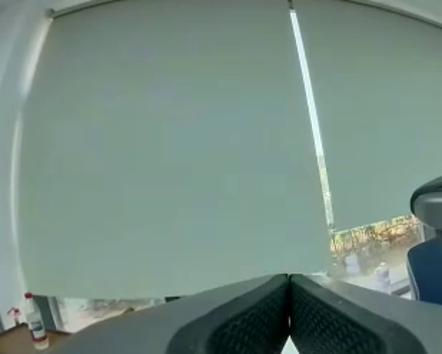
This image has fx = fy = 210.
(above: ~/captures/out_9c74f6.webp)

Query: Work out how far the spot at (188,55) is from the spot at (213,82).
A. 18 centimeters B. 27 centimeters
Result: B.
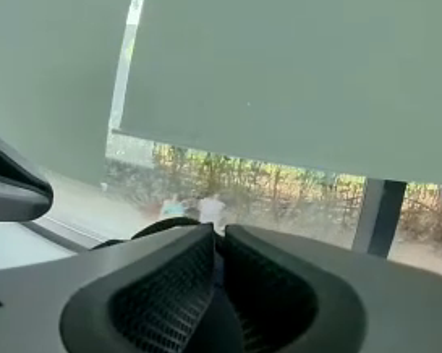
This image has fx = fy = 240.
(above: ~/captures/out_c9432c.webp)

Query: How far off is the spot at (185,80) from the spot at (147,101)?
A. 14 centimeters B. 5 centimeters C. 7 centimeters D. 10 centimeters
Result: A.
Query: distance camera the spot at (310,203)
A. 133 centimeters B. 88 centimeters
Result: B.
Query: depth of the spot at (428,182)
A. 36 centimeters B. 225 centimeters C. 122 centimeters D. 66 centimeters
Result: D.
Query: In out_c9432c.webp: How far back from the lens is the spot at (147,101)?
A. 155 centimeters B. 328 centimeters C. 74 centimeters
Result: C.
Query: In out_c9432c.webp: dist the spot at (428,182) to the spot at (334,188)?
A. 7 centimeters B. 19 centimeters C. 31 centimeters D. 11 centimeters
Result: C.
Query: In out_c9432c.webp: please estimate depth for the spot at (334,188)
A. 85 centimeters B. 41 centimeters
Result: A.
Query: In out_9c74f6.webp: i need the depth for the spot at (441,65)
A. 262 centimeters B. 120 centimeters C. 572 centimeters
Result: B.
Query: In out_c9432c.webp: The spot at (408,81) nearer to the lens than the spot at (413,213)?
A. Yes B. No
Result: A.
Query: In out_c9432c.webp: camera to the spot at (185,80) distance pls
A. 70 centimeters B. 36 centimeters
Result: A.
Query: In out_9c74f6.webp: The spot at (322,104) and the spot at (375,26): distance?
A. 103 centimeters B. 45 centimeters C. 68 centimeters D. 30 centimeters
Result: A.
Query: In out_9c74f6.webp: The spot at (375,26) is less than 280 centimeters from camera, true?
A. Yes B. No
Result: A.
